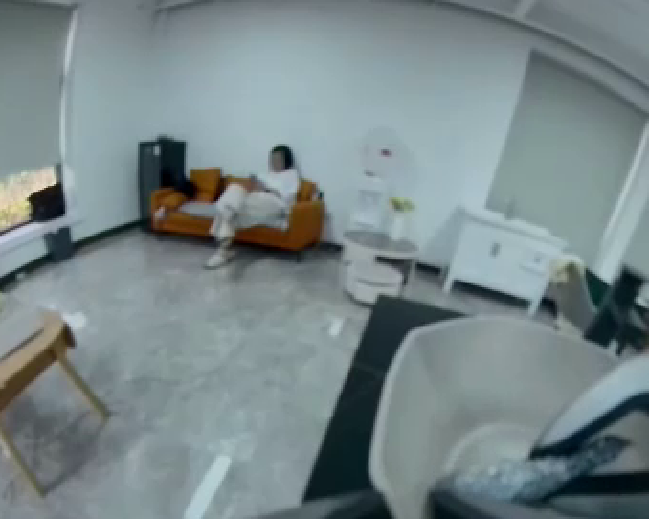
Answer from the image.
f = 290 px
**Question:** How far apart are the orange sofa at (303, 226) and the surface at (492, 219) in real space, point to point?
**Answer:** 5.5 feet

